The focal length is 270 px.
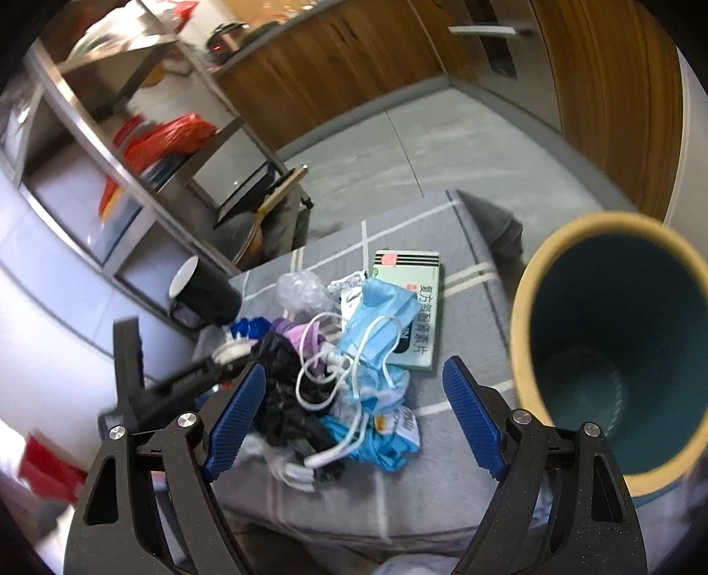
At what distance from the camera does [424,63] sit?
109.4 centimetres

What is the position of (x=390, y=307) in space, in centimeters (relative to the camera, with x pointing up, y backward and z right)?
(-1.3, -22.0, 2.9)

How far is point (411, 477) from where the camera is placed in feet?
0.612

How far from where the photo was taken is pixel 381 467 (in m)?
0.204

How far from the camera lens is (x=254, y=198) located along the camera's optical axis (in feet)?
2.723

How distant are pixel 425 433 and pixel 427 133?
112.0cm

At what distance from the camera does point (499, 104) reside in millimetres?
752

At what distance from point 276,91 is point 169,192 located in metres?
1.277

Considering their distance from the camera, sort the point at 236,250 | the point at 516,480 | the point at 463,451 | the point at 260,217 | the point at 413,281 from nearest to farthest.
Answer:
1. the point at 516,480
2. the point at 463,451
3. the point at 413,281
4. the point at 236,250
5. the point at 260,217

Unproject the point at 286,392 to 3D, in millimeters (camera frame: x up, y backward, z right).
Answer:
(-78, -197, -54)

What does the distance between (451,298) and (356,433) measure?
0.538 ft

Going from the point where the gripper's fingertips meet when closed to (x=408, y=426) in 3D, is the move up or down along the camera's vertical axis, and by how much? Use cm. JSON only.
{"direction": "down", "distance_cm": 6.8}

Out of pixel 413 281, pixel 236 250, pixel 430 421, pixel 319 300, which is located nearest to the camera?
pixel 430 421

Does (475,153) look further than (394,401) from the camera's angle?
Yes

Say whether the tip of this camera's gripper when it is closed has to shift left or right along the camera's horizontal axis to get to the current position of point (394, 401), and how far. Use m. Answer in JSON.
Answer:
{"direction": "right", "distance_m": 0.028}

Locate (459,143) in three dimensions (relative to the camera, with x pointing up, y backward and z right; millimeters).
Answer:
(540, -828, 377)

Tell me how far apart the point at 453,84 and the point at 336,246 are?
146.9 cm

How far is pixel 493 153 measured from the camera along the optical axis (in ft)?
2.333

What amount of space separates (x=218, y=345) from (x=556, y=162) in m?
0.960

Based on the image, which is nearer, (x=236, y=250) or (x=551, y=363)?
(x=551, y=363)

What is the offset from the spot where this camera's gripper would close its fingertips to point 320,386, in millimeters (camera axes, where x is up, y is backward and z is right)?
(-45, -95, -31)

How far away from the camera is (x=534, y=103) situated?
19.86 inches

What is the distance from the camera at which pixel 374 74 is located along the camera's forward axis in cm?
116.5

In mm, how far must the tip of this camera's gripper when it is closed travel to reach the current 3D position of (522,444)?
86

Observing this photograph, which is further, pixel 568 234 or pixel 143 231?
pixel 143 231

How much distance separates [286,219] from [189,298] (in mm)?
509

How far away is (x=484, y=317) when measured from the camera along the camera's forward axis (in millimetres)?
236
